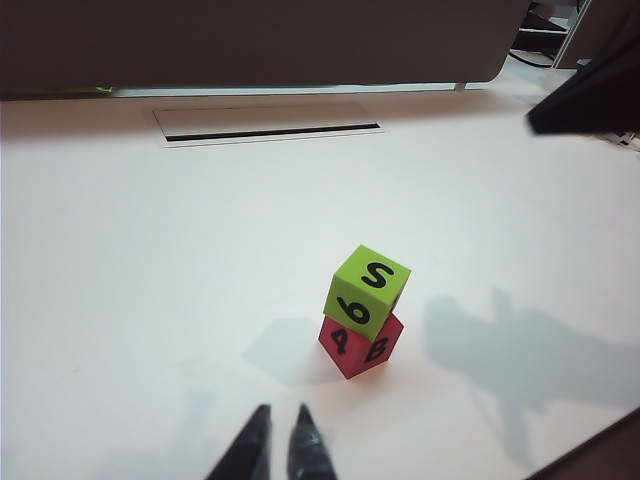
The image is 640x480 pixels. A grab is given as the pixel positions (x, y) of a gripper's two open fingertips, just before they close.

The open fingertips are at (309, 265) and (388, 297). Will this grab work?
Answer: No

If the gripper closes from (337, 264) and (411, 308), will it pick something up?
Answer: Yes

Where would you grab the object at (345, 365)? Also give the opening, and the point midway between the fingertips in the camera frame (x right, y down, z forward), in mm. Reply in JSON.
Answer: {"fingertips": [[321, 284], [404, 317]], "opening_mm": 76, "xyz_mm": [29, 51, 391]}

